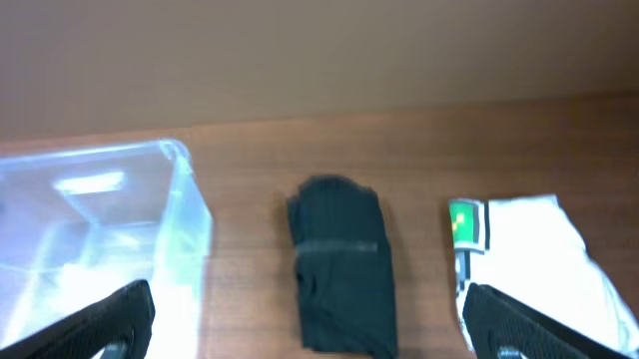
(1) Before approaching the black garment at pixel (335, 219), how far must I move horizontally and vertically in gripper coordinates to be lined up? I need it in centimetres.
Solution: 2.2 cm right, 13.7 cm down
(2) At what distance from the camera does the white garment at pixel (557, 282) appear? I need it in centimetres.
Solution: ~35.2 cm
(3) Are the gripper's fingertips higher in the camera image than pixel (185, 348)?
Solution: yes
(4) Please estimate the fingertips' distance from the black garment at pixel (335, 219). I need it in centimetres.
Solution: ~29.8 cm
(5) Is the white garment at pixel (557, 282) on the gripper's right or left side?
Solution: right
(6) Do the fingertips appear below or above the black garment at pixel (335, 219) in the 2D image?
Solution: below
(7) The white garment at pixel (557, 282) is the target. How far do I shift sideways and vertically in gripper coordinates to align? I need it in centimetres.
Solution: 26.3 cm right, 18.0 cm down
